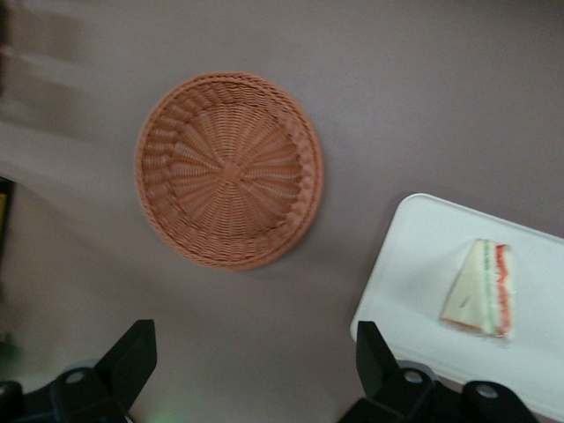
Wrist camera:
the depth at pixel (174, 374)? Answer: The camera is 24.9 inches from pixel (174, 374).
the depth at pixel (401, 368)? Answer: The camera is 4.7 inches from pixel (401, 368).
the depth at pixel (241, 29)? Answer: The camera is 20.7 inches from pixel (241, 29).
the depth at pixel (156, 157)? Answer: The camera is 21.4 inches from pixel (156, 157).
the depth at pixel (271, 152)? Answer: The camera is 21.0 inches from pixel (271, 152).
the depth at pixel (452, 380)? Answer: The camera is 21.6 inches from pixel (452, 380).
